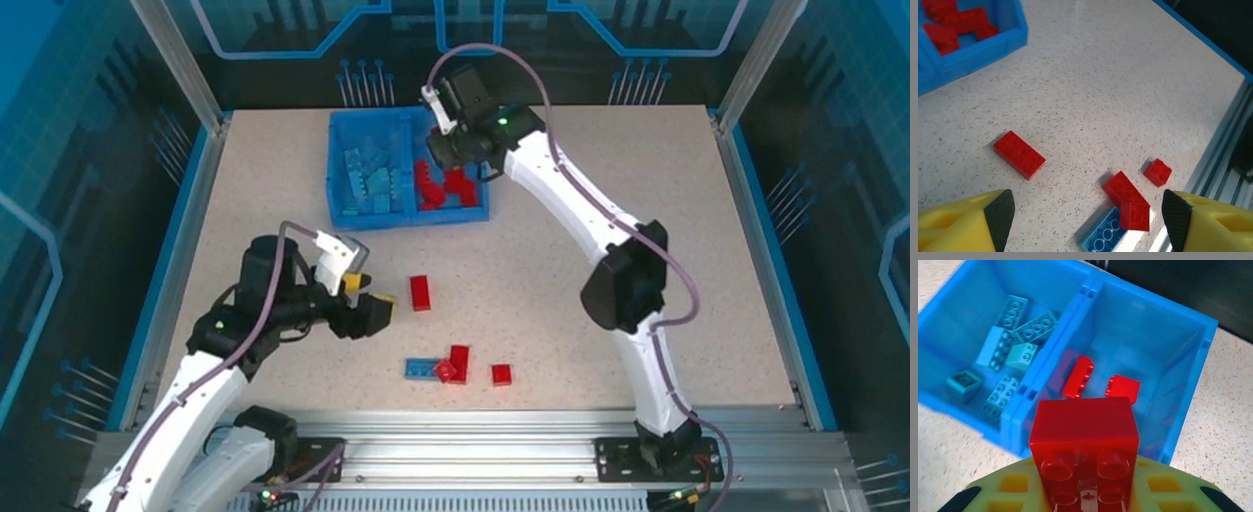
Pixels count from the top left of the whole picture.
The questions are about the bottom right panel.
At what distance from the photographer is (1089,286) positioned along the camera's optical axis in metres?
0.240

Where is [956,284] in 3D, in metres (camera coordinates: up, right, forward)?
(0.122, -0.153, 0.239)

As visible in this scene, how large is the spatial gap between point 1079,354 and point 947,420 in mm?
219

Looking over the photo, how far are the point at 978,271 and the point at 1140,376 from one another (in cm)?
26.8

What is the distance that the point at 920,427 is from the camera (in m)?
0.297

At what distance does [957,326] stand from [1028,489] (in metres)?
0.277

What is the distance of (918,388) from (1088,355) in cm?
23.3

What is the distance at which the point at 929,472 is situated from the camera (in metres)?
0.281

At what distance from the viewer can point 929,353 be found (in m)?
0.245

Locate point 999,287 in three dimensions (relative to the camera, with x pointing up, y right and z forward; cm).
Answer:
(15.1, -13.0, 30.5)

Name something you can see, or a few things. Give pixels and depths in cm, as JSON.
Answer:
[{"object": "held brick", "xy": [1084, 433], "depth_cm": 5.9}, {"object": "light blue bricks", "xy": [1004, 346], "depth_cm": 31.0}, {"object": "red bricks", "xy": [1078, 376], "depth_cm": 29.1}]

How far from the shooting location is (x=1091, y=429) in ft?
0.198

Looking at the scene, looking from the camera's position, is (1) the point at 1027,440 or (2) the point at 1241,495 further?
(2) the point at 1241,495

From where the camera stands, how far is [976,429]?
0.249 metres

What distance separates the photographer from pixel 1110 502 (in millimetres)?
71

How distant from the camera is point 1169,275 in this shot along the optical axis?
13.23 inches

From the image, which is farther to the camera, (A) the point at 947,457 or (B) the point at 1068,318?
(A) the point at 947,457

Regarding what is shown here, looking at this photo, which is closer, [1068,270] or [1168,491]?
[1168,491]
